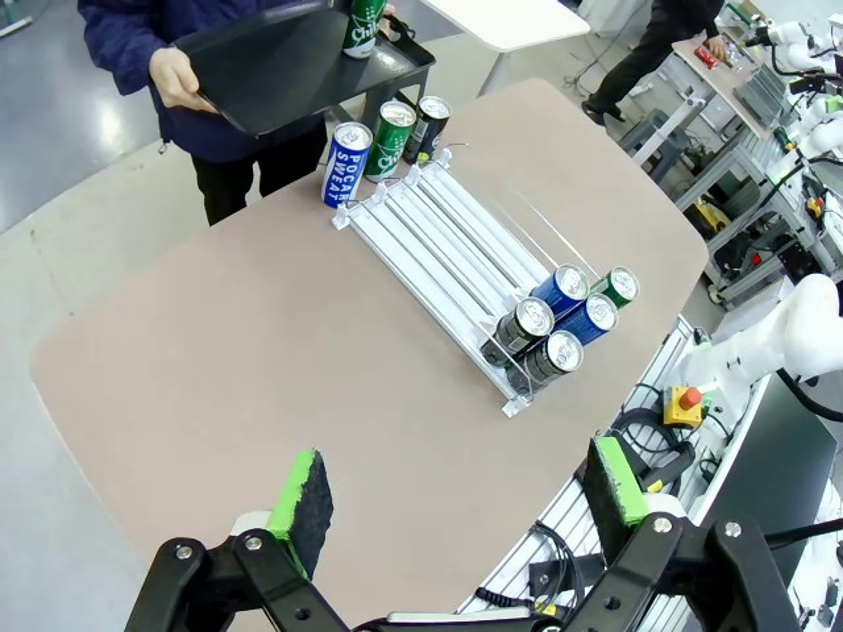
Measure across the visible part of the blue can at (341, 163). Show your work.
Physical span ≈ 4.9 cm
Edge pixels: (328, 160), (363, 169)
Apparent span = √((363 − 328)² + (169 − 160)²) = 36 px
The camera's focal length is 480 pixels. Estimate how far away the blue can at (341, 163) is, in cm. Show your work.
Depth = focal length × physical span / apparent span = 480 × 4.9 / 36 = 65.3 cm
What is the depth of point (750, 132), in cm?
177.3
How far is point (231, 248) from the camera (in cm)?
61.5
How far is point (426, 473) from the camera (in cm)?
57.6
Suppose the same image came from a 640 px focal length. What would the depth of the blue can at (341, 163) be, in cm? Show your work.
Depth = focal length × physical span / apparent span = 640 × 4.9 / 36 = 87.1 cm
